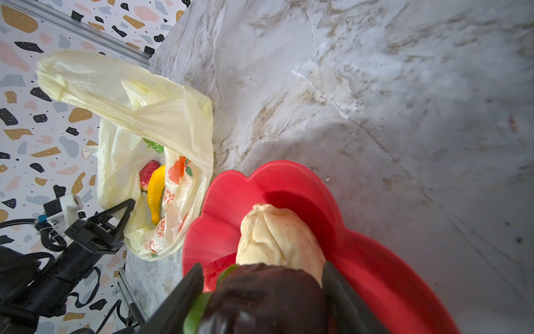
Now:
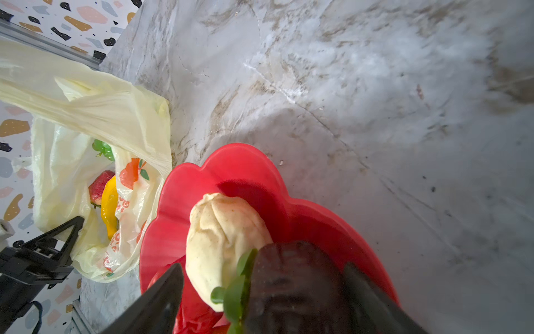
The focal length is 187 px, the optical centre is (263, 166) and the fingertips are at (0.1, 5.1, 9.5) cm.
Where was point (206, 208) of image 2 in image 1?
[258, 220]
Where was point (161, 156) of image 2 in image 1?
[204, 155]
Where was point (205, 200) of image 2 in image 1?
[256, 211]
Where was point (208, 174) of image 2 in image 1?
[255, 185]
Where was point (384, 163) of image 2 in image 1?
[454, 199]
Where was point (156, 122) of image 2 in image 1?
[202, 122]
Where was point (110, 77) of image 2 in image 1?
[165, 80]
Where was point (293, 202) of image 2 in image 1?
[348, 233]
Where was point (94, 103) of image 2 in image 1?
[155, 111]
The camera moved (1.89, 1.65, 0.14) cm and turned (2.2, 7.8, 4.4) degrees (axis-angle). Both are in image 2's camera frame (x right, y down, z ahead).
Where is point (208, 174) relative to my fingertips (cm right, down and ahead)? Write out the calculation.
Same point in image 1: (255, 185)
Lens distortion: small
Without the rotation = (255, 185) rotated by (-2.2, -7.8, -4.4) degrees = (231, 194)
Shift in x = 231 - 208 = 23 px
Pixels from centre = 231 - 263 = -32 px
Depth = (focal length * move right - pixels from centre * move ahead) / shift = (187 * 1.89 - (-32) * 0.14) / 23 = (353.43 - (-4.48)) / 23 = 357.91 / 23 = 15.6 cm
Right of the camera = (x - centre x) * depth / focal length = (208 - 263) * 15.6 / 187 = -4.6 cm
Down from the camera = (y - centre y) * depth / focal length = (174 - 166) * 15.6 / 187 = 0.7 cm
From the fingertips = (right, down, depth) - fingertips = (-4.6, 0.7, 15.6) - (0.1, 5.1, 9.5) = (-4.7, -4.4, 6.1) cm
Would closing now pinch that exact spot? no
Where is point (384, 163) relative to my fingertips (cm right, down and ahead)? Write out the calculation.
Same point in image 1: (454, 199)
Lens distortion: small
Without the rotation = (454, 199) rotated by (-2.2, -7.8, -4.4) degrees = (411, 190)
Shift in x = 411 - 384 = 27 px
Pixels from centre = 411 - 263 = 148 px
Depth = (focal length * move right - pixels from centre * move ahead) / shift = (187 * 1.89 - 148 * 0.14) / 27 = (353.43 - 20.72) / 27 = 332.71 / 27 = 12.3 cm
Right of the camera = (x - centre x) * depth / focal length = (384 - 263) * 12.3 / 187 = 8.0 cm
Down from the camera = (y - centre y) * depth / focal length = (163 - 166) * 12.3 / 187 = -0.2 cm
From the fingertips = (right, down, depth) - fingertips = (8.0, -0.2, 12.3) - (0.1, 5.1, 9.5) = (7.9, -5.3, 2.8) cm
Would closing now pinch that exact spot? no
